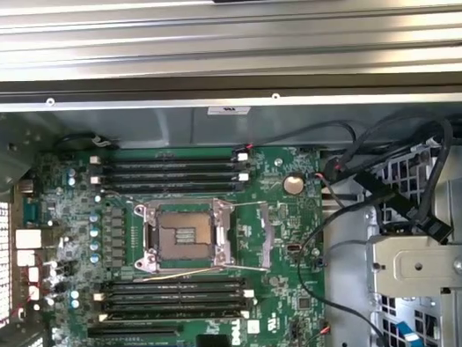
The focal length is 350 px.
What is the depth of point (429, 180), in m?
0.270
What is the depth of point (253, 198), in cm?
35.8
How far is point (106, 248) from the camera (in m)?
0.356
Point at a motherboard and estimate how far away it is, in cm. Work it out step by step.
Position in the image: (174, 246)
Edges: (42, 280), (296, 254)
Size in the image = √((296 - 42)² + (280 - 254)²) = 255 px
Actual size ≈ 26.3 cm
Distance from the camera = focal length × actual size / size in the image = 350 × 26.3 / 255 = 36.1 cm
